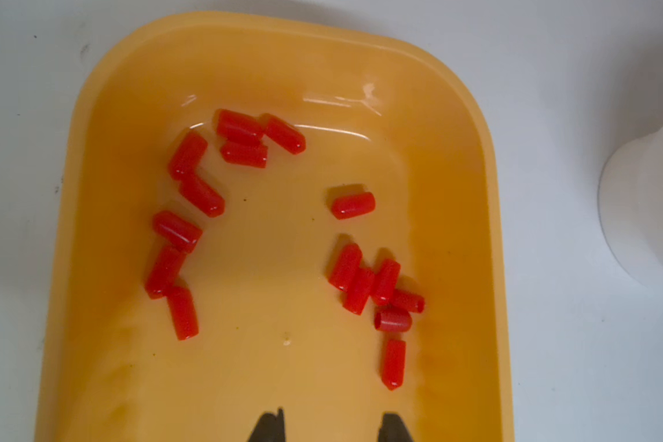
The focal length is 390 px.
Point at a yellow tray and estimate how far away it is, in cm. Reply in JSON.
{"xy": [153, 405], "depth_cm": 18.1}
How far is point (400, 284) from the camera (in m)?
0.215
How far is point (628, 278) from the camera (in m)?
0.256
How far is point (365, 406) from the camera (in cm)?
20.2
